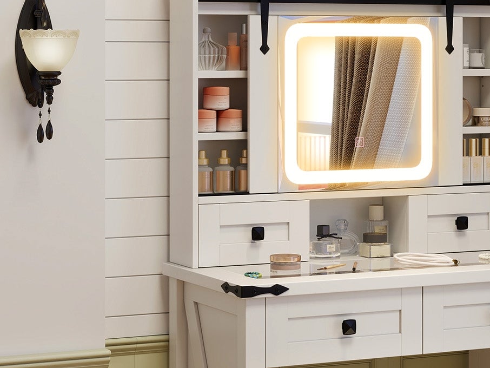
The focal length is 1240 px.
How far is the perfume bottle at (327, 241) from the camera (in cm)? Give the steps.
Opposite edges: (325, 224), (325, 258)
True span ≈ 8.6 cm
Span in the image = 258 - 224 = 34 px
Distance = focal length * true span / span in the image = 1240 * 8.6 / 34 = 313.6 cm
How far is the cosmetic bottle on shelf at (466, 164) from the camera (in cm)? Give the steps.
Opposite edges: (465, 138), (466, 183)
True span ≈ 12.0 cm
Span in the image = sqrt((466 - 465)^2 + (183 - 138)^2) = 45 px
Distance = focal length * true span / span in the image = 1240 * 12.0 / 45 = 330.7 cm
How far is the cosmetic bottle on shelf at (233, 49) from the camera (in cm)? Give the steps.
Opposite edges: (233, 32), (232, 70)
True span ≈ 9.2 cm
Span in the image = sqrt((233 - 232)^2 + (70 - 32)^2) = 38 px
Distance = focal length * true span / span in the image = 1240 * 9.2 / 38 = 300.2 cm
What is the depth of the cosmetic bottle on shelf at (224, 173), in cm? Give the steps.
Opposite edges: (224, 149), (224, 193)
True span ≈ 10.8 cm
Span in the image = 193 - 149 = 44 px
Distance = focal length * true span / span in the image = 1240 * 10.8 / 44 = 304.4 cm
